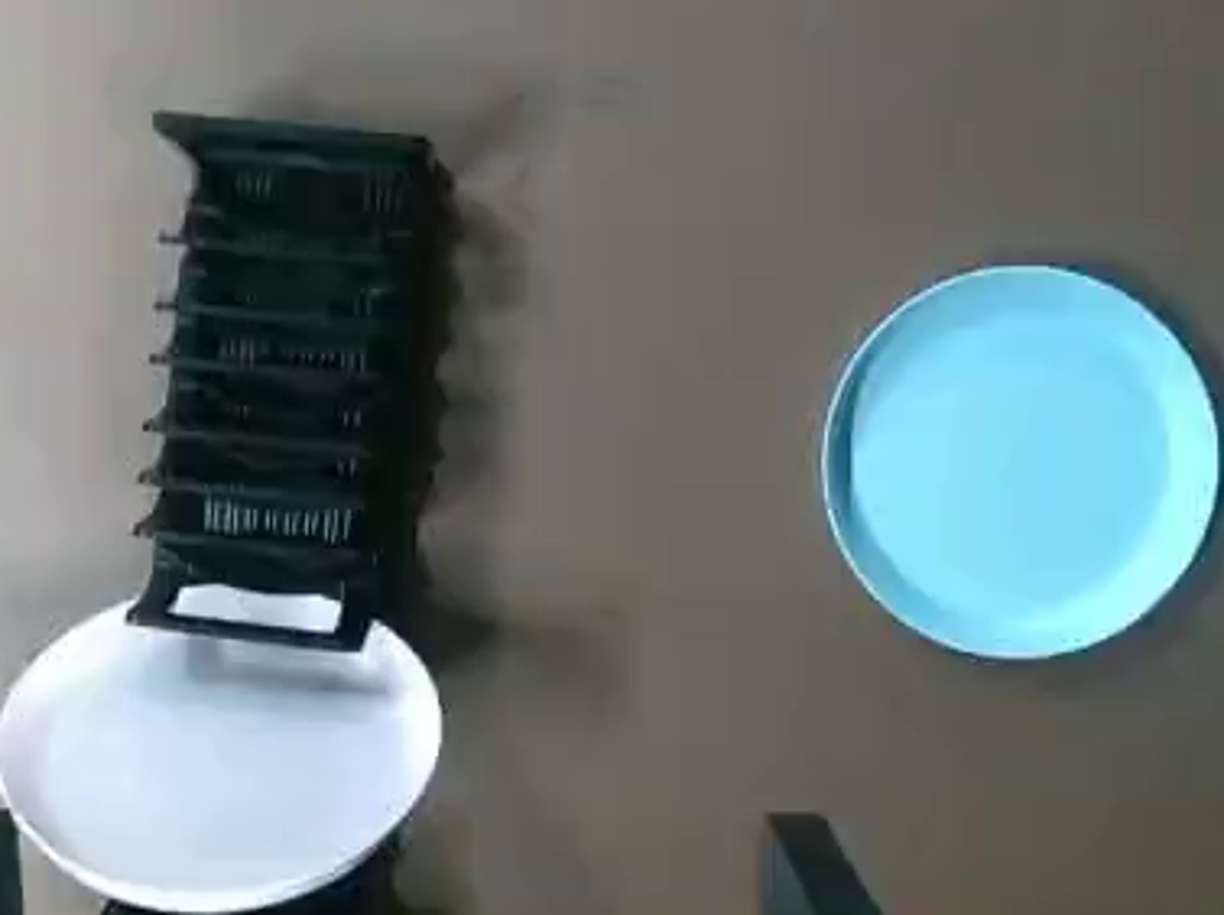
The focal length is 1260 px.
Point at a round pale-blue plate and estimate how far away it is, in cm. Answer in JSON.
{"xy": [1024, 429], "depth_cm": 60.3}
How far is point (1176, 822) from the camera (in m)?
0.610
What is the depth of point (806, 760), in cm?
61.7
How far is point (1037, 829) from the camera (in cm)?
61.3
